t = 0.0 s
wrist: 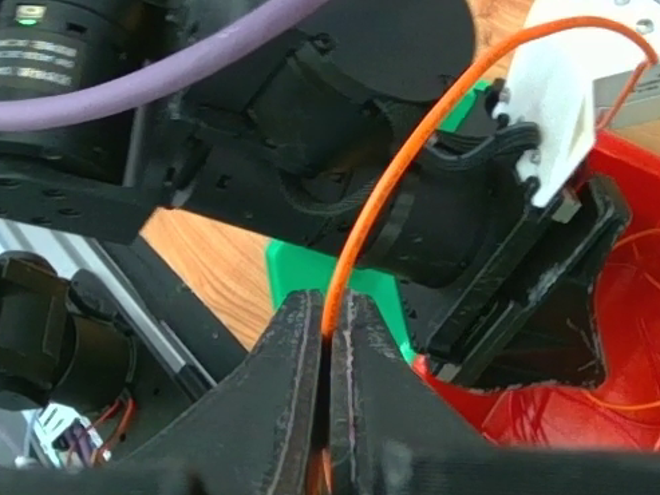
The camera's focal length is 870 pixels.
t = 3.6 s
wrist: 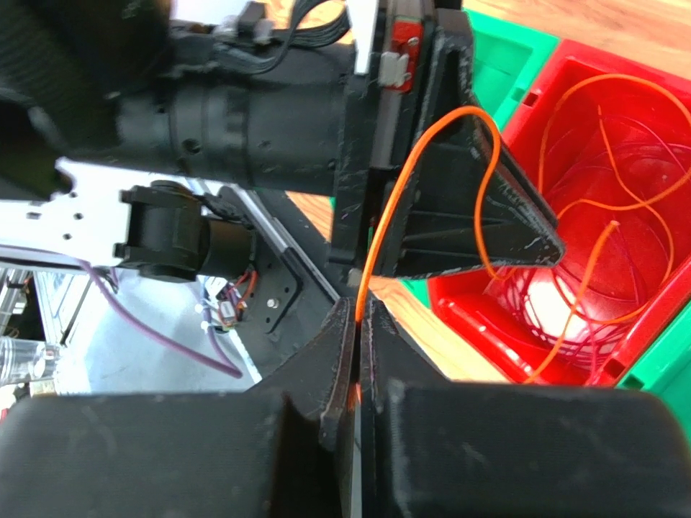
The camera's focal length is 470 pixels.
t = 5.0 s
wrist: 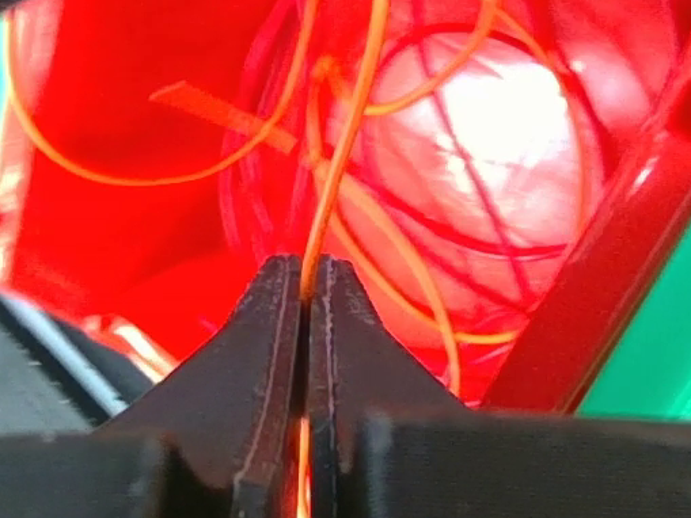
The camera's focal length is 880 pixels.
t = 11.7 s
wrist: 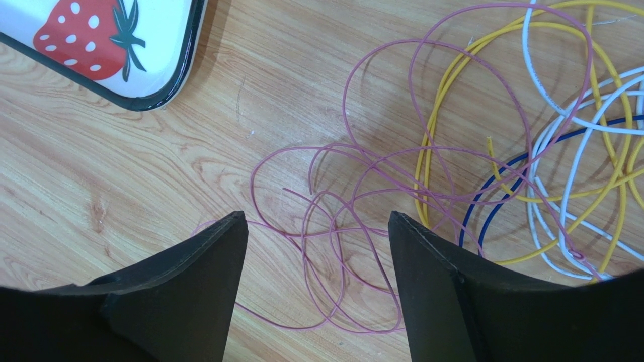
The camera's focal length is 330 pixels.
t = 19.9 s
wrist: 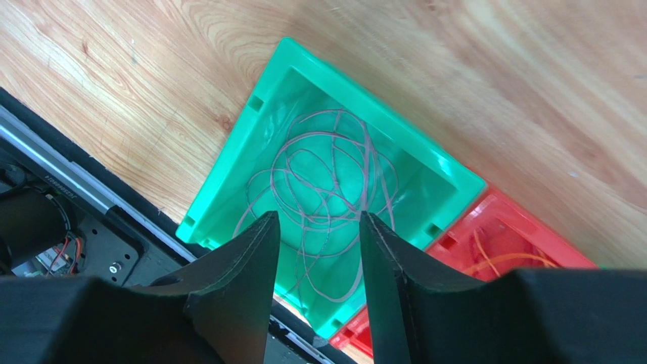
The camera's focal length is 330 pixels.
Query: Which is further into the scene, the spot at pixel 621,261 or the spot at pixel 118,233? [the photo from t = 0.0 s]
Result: spot at pixel 621,261
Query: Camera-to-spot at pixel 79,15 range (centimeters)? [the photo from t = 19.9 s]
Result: 25.3
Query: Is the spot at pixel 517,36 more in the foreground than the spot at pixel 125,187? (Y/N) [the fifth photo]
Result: Y
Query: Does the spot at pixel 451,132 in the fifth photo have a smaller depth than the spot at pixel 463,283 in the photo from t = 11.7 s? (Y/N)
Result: N
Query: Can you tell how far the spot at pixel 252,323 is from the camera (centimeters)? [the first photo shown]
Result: 58.7
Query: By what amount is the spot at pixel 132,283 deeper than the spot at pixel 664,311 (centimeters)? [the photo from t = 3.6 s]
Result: 53.4
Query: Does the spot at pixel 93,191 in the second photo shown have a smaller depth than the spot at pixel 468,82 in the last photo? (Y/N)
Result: N
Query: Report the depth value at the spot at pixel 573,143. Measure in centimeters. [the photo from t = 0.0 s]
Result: 27.4
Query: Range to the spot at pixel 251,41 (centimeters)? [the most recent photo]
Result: 23.2
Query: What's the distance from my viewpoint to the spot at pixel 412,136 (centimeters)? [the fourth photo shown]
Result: 16.5
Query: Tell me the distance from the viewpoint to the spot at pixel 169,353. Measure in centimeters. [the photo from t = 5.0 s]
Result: 22.0
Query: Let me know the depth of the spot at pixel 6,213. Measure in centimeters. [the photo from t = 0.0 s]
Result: 27.3
